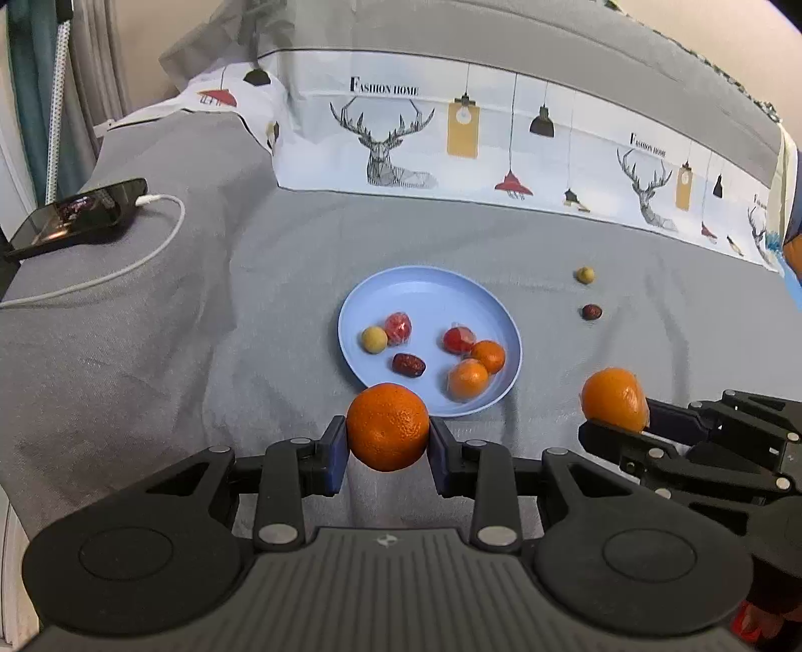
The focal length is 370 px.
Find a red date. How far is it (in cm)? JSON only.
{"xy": [407, 365], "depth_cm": 36.2}
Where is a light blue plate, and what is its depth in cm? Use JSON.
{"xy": [438, 300], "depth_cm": 43.6}
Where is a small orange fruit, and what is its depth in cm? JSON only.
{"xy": [388, 420], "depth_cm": 13.1}
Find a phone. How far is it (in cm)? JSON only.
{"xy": [95, 216], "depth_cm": 22.3}
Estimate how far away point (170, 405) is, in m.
0.240
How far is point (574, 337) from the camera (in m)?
0.434
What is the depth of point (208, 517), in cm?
6.0
